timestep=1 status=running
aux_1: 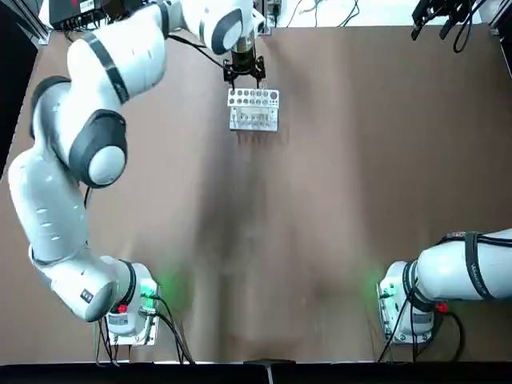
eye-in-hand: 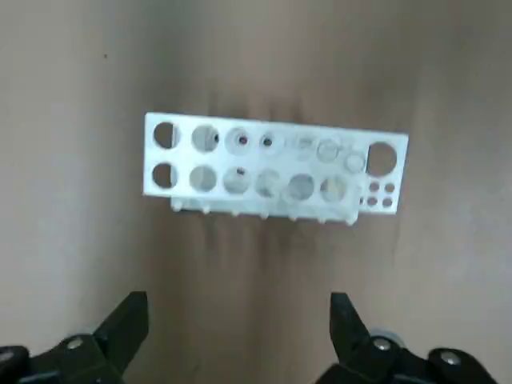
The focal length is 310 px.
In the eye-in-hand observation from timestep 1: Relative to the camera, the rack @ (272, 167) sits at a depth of 10.3 inches.
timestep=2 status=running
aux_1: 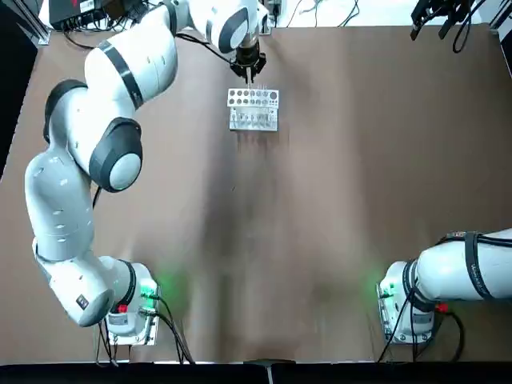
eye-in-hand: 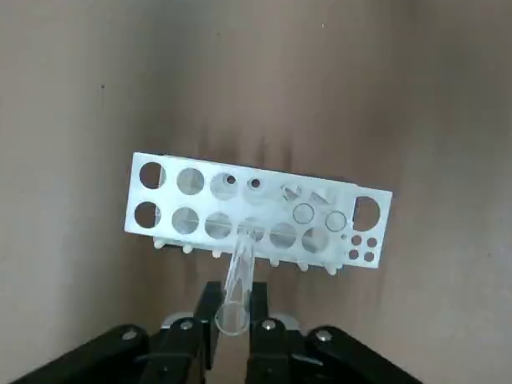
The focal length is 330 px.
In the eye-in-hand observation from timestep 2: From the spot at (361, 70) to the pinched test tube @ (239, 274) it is 11.5 inches.
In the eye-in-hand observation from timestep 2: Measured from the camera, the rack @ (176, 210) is 10.8 inches away.
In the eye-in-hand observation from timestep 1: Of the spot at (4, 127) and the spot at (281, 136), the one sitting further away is the spot at (4, 127).
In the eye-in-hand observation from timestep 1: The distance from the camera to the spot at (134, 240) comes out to 14.7 inches.
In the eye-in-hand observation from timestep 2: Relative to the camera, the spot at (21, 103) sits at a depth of 14.1 inches.
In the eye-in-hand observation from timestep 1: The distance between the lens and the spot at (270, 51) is 13.3 inches.
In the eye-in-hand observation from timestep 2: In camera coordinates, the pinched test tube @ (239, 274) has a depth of 6.4 inches.
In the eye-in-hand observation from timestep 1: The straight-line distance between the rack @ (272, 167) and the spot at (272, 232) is 5.1 inches.
